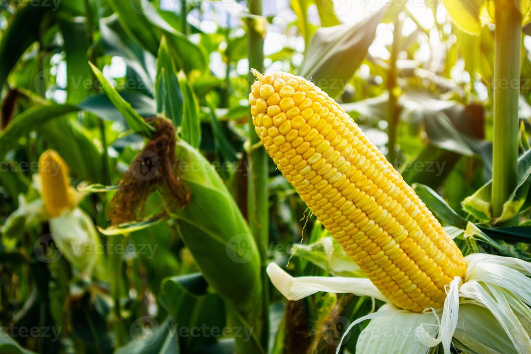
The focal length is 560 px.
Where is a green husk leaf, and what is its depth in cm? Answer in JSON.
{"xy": [168, 87], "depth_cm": 52.2}
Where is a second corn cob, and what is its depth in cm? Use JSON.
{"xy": [355, 191], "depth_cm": 38.0}
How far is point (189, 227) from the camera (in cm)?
48.4
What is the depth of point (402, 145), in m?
0.86
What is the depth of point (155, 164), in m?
0.47
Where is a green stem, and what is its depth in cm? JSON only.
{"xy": [393, 95], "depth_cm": 76.8}
